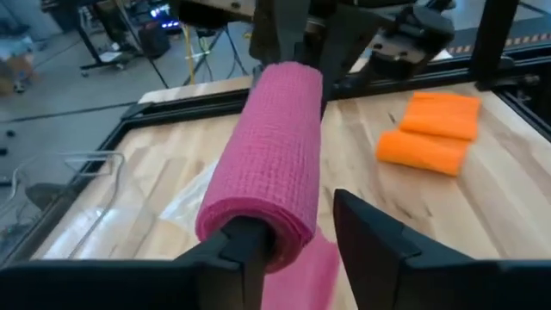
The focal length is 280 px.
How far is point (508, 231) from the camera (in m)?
0.292
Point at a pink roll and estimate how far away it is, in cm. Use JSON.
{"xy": [264, 182], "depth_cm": 8.9}
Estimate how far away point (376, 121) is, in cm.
48.3
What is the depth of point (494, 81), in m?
0.494
